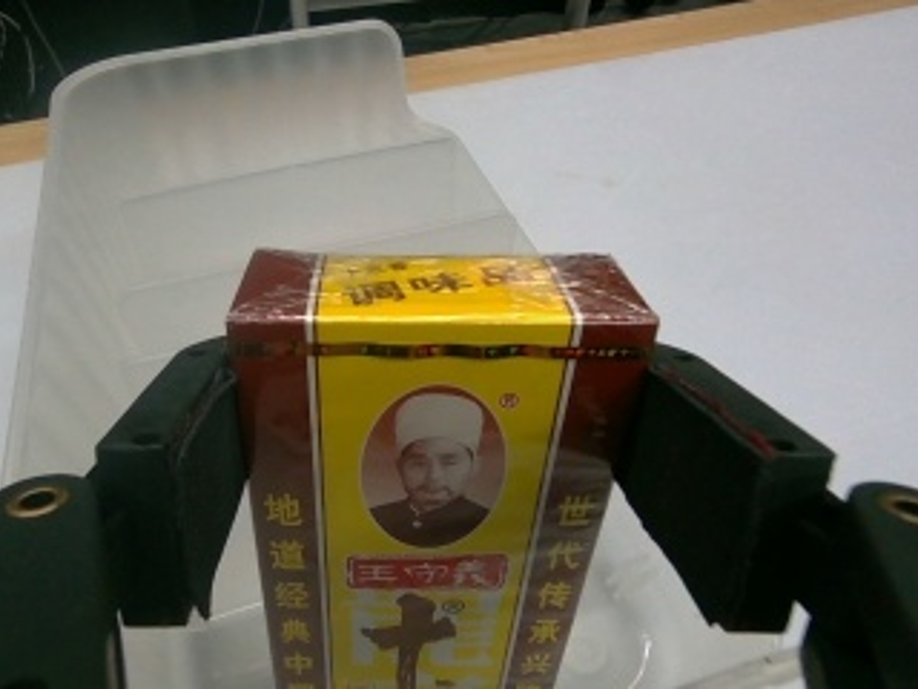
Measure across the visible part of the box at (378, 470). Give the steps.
True span ~ 5.2 cm
Edge pixels: (251, 468), (609, 475)
Apparent span = sqrt((609 - 251)**2 + (475 - 468)**2) = 358 px
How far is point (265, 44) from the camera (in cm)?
22.7
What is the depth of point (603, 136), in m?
0.346
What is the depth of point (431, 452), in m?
0.087
